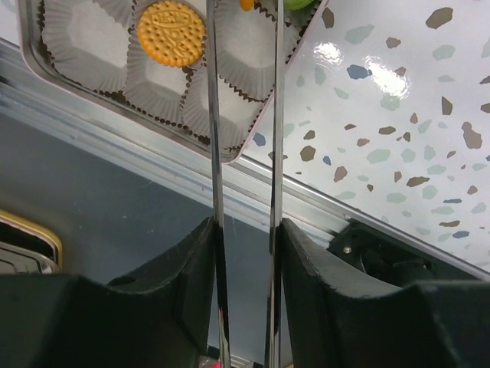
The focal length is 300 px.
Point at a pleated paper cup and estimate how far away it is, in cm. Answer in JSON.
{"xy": [86, 42], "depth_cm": 25.7}
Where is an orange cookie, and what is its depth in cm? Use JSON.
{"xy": [171, 28], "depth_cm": 21.5}
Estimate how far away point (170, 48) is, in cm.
21.4
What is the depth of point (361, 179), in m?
0.308
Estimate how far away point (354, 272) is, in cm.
8.2
